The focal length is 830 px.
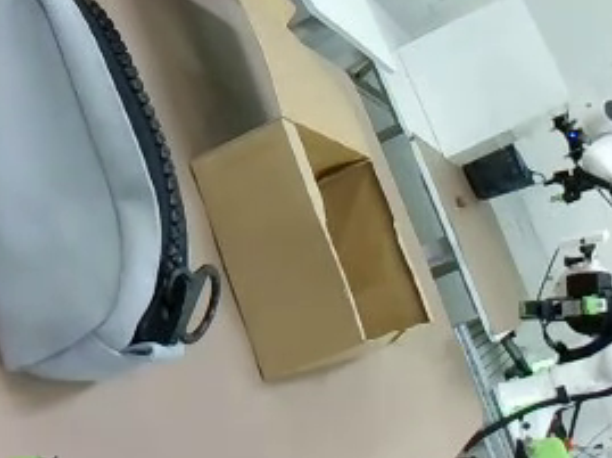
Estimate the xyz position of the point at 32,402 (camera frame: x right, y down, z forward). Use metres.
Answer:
(-0.131, 0.084, 0.378)

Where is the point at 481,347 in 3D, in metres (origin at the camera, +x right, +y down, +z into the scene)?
(0.483, 0.323, 2.216)

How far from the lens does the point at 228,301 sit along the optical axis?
61.1 cm

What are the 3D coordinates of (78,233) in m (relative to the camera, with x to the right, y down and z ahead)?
(-0.104, 0.002, 0.367)

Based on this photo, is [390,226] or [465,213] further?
[465,213]

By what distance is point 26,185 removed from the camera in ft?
1.23

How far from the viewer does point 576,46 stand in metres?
3.48

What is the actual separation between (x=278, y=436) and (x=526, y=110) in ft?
6.73

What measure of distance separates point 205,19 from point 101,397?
0.49 m

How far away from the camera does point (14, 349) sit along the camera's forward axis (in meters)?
0.36

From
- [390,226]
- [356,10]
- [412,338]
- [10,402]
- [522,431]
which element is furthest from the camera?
[522,431]

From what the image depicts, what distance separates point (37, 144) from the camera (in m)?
0.38

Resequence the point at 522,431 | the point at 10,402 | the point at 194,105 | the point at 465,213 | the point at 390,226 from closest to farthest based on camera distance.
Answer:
the point at 10,402, the point at 194,105, the point at 390,226, the point at 522,431, the point at 465,213

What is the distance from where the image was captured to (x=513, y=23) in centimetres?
243.6

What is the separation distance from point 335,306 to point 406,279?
0.24 m

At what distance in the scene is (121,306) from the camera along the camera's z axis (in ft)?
1.16

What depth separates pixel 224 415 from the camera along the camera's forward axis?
21.17 inches

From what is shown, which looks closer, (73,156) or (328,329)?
(73,156)

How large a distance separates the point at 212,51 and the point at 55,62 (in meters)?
0.41

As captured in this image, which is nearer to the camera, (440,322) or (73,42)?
(73,42)

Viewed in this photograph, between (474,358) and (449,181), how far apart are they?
58.2 cm

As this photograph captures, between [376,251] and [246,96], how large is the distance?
0.671 ft

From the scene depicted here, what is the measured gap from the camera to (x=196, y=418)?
0.51 meters
